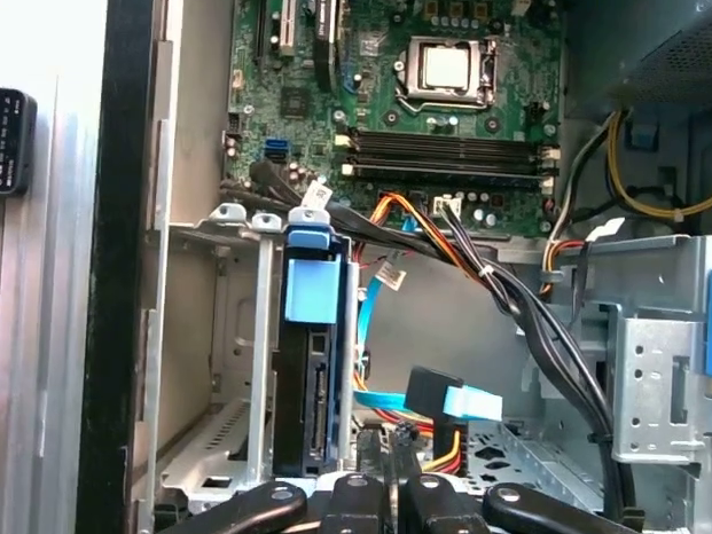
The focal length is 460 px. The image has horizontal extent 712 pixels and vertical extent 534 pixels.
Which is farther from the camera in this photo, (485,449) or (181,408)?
(485,449)

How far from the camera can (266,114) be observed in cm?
33.4

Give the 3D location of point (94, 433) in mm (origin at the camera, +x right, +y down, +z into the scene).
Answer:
(-100, 64, 171)

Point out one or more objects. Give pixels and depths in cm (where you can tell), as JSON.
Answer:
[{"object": "light blue data cable", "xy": [456, 401]}, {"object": "disk", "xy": [314, 392], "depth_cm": 19.5}]

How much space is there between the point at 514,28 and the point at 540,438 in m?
0.308

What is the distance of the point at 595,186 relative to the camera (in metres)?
0.346

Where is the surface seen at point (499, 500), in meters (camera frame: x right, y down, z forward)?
(0.034, 0.055, 0.105)

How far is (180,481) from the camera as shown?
7.61 inches

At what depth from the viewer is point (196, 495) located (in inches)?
7.40

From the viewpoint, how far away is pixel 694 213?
0.287 m

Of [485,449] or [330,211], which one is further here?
[485,449]

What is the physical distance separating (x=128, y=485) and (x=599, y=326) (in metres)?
0.321

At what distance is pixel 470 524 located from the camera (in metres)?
0.087

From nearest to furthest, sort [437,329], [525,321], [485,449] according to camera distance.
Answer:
[525,321]
[485,449]
[437,329]

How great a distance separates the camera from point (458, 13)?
33.4cm

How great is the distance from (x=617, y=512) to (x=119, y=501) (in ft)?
0.709

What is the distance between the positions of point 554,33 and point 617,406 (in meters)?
0.281

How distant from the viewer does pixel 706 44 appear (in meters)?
0.236
